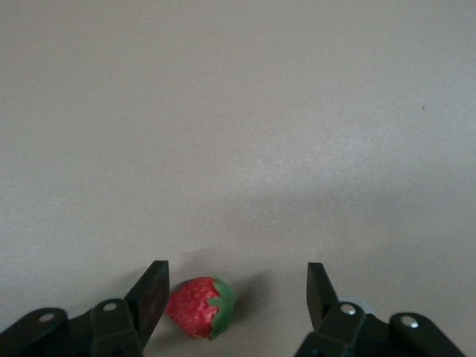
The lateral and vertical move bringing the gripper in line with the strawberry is 1.9 centimetres to the left and 0.7 centimetres down.
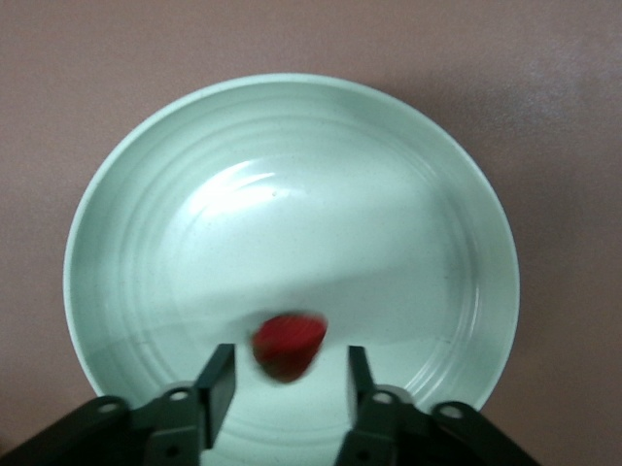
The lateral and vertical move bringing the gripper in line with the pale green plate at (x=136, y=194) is 6.7 centimetres to the left and 8.1 centimetres up.
